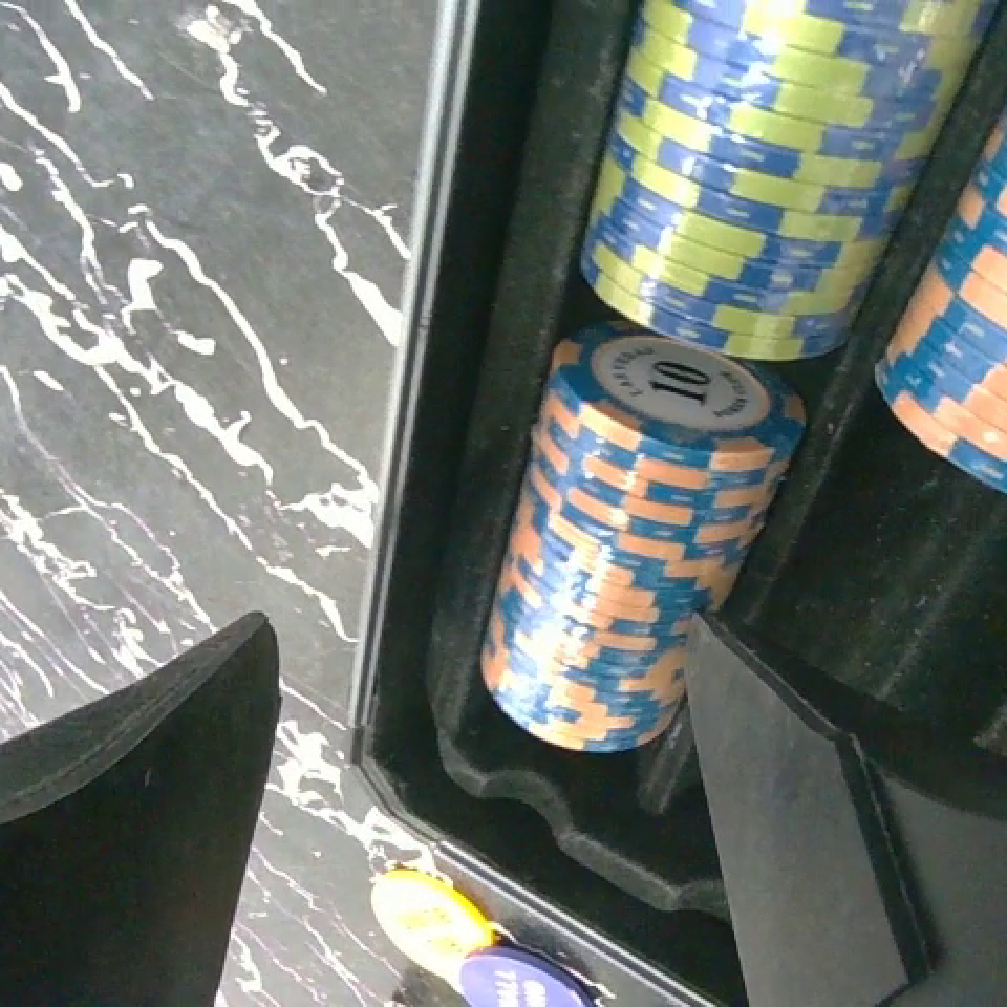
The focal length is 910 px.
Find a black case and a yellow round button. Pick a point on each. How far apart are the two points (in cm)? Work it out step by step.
Black case: at (924, 630), depth ≈ 16.1 cm
Yellow round button: at (431, 917), depth ≈ 30.3 cm
Gap across the image ≈ 15.1 cm
Depth gap = 30.3 - 16.1 = 14.2 cm
Total distance = √(gap across the image² + depth gap²) = √(15.1² + 14.2²) = 20.7 cm
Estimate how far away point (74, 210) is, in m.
0.23
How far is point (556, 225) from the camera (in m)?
0.13
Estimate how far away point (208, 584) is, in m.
0.28
